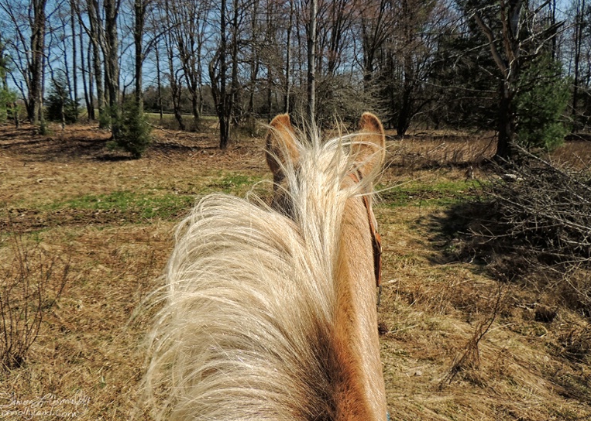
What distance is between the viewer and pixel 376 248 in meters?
1.42

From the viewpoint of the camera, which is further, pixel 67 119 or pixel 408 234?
pixel 67 119

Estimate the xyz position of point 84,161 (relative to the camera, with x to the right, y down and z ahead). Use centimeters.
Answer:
(-705, -164, 1064)

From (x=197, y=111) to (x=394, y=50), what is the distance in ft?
42.9

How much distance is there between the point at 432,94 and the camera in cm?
1925

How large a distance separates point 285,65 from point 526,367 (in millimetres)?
15508

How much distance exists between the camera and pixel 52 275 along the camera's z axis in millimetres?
4027

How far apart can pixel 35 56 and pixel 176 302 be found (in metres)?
22.7

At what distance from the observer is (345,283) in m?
0.82

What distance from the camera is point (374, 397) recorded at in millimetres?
767

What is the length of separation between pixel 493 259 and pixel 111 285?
17.0 ft

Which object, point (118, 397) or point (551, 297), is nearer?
point (118, 397)

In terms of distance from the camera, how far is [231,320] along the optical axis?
71cm

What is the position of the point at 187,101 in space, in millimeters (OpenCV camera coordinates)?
(-10817, -10904, 32037)

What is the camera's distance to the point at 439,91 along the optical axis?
18.4 metres

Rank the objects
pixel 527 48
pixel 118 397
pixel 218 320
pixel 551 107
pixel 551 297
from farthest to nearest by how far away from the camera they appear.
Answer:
pixel 527 48, pixel 551 107, pixel 551 297, pixel 118 397, pixel 218 320

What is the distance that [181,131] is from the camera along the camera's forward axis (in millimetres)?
19806

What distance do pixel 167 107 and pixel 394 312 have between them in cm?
3772

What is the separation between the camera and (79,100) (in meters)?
21.7

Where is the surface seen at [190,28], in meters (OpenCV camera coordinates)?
(-6.47, -11.26, 19.73)

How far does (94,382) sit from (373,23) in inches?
928

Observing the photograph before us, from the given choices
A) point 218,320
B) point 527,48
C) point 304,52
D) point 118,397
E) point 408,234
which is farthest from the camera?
point 304,52

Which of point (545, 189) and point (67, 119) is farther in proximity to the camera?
point (67, 119)
